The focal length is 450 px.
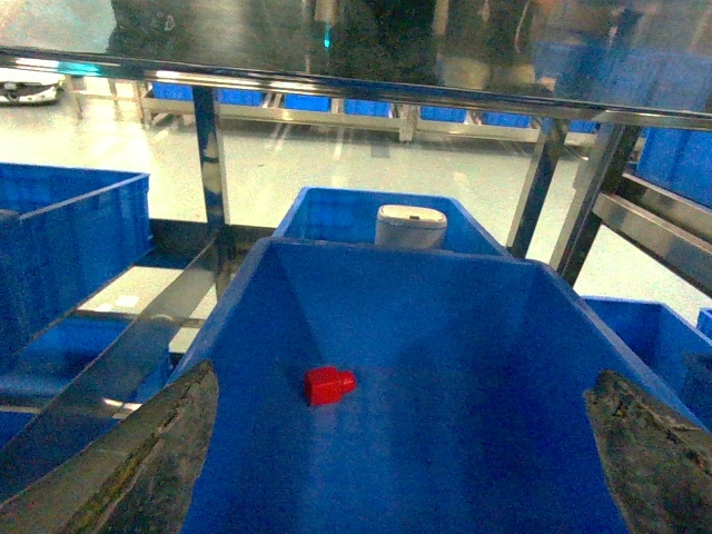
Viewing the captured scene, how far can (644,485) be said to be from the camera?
84 mm

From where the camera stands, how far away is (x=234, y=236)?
0.985 m

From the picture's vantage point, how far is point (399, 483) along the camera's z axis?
0.442 m

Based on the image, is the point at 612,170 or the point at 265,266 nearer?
the point at 265,266

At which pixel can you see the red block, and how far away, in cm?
[328,385], 51.8 cm

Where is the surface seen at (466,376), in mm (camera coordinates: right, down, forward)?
(135, 133, 593)

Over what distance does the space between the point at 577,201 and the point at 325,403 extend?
0.660 m

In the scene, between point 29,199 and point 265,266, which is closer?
point 265,266

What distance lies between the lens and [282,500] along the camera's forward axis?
0.413 metres

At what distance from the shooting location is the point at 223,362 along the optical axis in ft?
1.170

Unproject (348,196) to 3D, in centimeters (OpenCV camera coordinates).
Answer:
(-3.5, -17.4, 96.2)

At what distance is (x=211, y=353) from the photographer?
33.3cm

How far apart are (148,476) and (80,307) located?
876 millimetres

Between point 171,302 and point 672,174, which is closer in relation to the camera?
point 171,302

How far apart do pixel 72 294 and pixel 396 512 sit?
605 millimetres

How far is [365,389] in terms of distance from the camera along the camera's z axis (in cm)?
55.6

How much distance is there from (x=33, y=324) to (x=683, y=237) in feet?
3.062

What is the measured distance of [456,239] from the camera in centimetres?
85.1
